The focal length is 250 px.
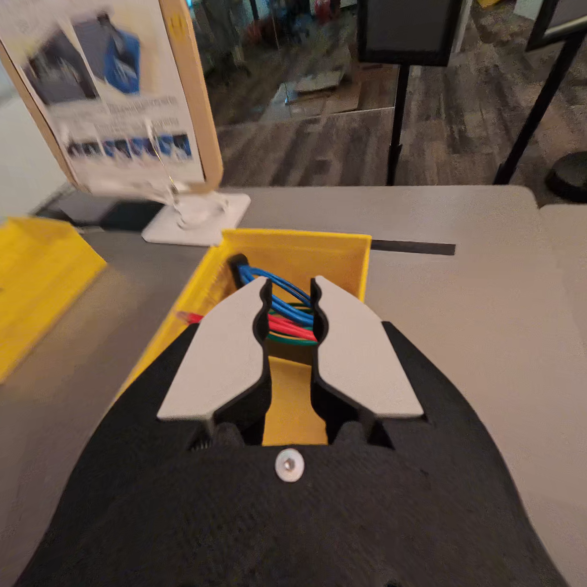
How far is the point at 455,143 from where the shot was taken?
68.65 inches

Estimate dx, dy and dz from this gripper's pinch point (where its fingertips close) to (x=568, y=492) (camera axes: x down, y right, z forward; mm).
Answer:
(186, 248, 76)

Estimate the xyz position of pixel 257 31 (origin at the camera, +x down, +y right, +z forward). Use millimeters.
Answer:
(-4914, -674, 4622)

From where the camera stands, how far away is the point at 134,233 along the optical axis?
58.6 centimetres

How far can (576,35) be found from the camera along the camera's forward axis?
408 millimetres

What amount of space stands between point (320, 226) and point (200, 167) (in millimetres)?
229

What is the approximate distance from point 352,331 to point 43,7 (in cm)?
54.8

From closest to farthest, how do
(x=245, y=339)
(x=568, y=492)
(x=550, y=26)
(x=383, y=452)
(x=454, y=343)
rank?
(x=383, y=452) → (x=245, y=339) → (x=568, y=492) → (x=454, y=343) → (x=550, y=26)

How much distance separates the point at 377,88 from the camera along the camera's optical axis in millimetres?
2549

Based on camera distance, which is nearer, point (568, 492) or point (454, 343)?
point (568, 492)

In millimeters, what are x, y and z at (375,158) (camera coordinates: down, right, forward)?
(-1010, 610, 1838)

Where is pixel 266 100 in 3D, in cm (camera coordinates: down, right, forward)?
(-238.7, -33.4, 303.9)

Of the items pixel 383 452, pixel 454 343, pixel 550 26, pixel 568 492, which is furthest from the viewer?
pixel 550 26

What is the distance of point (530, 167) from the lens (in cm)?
145.3

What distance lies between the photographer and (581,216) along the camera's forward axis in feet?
1.353

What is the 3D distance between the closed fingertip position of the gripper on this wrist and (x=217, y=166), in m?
0.298

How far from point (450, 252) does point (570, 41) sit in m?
0.463

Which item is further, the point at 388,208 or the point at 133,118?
the point at 388,208

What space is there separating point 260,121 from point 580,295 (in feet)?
10.227

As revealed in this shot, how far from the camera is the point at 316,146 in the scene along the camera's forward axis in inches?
82.95

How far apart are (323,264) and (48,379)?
473mm

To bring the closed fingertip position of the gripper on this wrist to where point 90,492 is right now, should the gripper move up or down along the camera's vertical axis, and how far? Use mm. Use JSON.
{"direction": "down", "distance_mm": 47}

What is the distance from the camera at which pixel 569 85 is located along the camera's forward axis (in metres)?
1.855

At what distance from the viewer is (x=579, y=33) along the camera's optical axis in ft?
1.333

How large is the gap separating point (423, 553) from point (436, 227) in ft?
1.534

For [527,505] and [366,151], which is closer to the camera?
[527,505]

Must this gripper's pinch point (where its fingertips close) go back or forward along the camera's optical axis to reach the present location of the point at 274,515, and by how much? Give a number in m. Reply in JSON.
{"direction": "back", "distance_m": 0.101}
